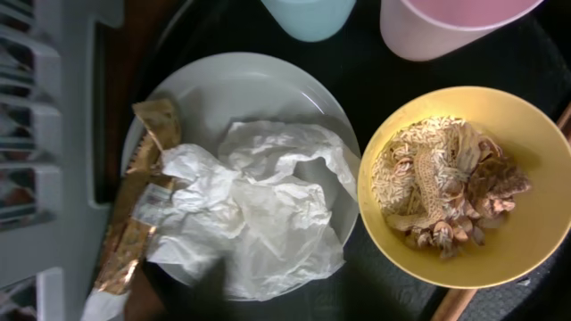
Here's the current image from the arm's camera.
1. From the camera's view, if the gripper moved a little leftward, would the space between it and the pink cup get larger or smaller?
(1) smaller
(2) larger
2
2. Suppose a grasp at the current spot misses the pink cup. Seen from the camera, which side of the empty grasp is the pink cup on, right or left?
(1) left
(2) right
2
